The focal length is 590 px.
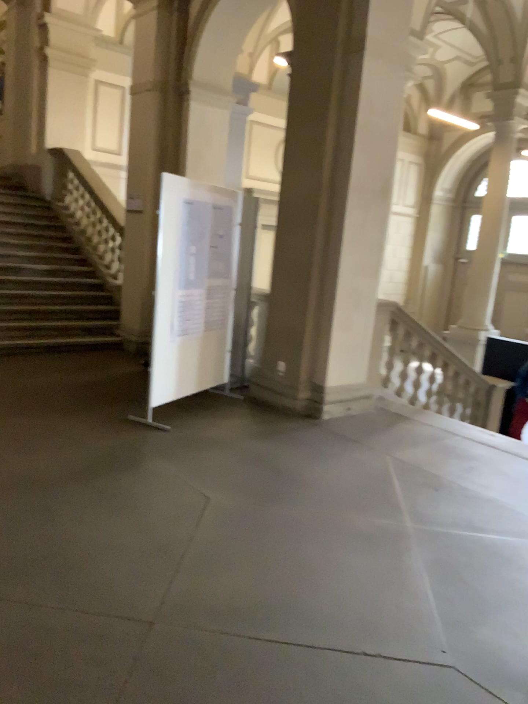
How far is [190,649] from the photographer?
7.11 ft

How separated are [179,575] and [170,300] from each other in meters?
2.44

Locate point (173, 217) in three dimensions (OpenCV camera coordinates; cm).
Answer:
(-71, -102, 453)

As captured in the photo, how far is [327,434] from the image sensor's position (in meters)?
4.84

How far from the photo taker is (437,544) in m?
3.13

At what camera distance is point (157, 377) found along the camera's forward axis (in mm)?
4727

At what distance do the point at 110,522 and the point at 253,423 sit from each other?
6.86 feet

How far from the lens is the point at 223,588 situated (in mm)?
2562

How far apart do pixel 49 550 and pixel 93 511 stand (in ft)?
1.38

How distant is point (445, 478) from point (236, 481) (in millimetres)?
1469

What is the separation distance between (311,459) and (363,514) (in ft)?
2.87

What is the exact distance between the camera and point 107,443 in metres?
4.18

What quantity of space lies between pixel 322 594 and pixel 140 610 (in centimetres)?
79

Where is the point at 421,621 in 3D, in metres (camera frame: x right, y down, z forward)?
(0.65, 1.14, 2.47)

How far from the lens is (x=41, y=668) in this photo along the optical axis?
2.02 metres

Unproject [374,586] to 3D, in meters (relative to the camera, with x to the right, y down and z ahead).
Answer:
(0.50, 1.08, 2.69)

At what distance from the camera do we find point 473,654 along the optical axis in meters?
2.30

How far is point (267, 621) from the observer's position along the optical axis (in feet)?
7.77
